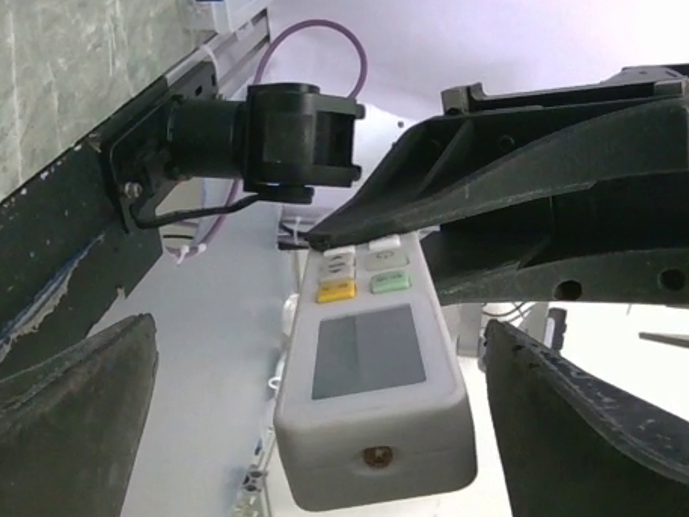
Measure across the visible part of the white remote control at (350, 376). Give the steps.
True size ≈ 3.4 cm
Edges: (279, 389), (456, 357)
Apparent size = √((456 − 279)² + (389 − 357)²) = 180 px
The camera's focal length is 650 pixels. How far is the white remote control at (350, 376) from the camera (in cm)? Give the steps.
Distance = focal length × true size ÷ apparent size = 650 × 3.4 ÷ 180 = 12.3 cm
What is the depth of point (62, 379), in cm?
10.2
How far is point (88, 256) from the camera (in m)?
0.427
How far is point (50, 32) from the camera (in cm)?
37.8
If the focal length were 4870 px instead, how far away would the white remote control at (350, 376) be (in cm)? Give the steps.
Distance = focal length × true size ÷ apparent size = 4870 × 3.4 ÷ 180 = 92.0 cm
